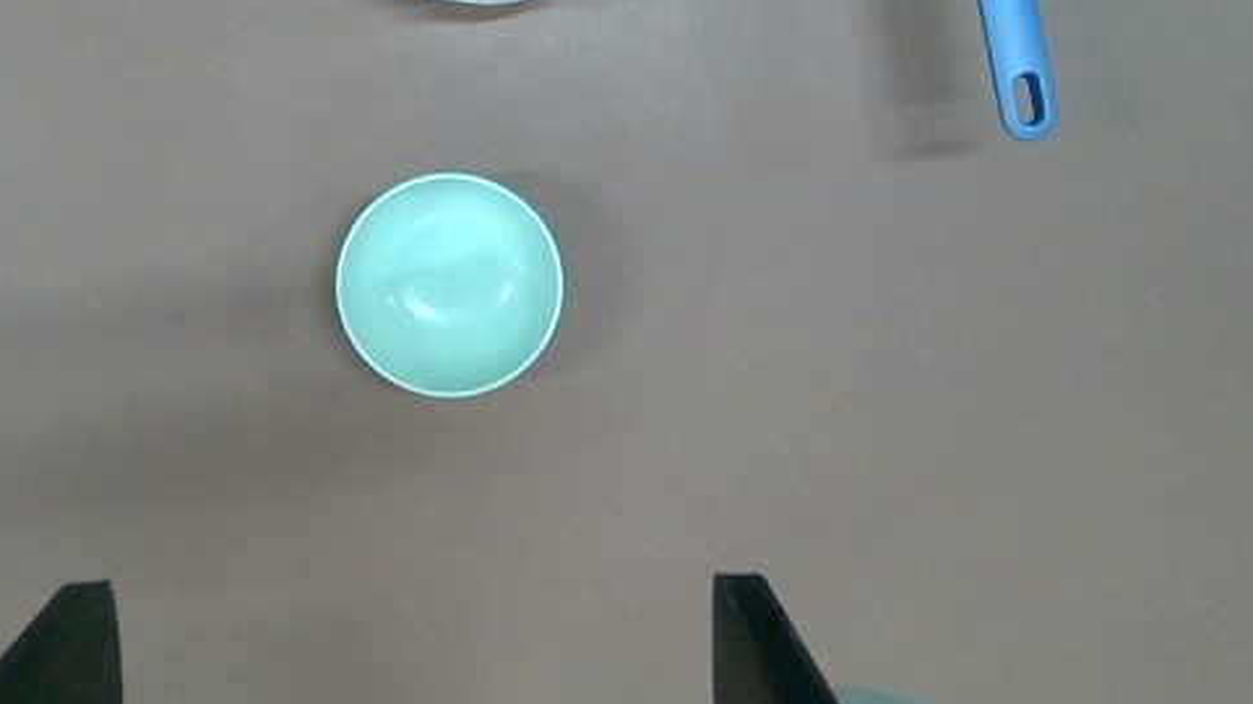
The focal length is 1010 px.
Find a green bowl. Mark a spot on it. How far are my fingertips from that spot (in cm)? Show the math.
Where the fingertips would meet: pixel (416, 595), depth ≈ 16.4 cm
Green bowl: pixel (451, 269), depth ≈ 64.1 cm
Forward = object depth − fingertip depth = 64.1 − 16.4 = 47.7 cm
Right of the fingertips ≈ -0.9 cm
Down from the fingertips ≈ -3.3 cm
Straight-line distance = √(forward² + right² + down²) = √(47.7² + (-0.9)² + (-3.3)²) = 47.8 cm
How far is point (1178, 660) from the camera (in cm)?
66.9
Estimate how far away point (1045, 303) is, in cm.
64.3
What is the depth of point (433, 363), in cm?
63.6
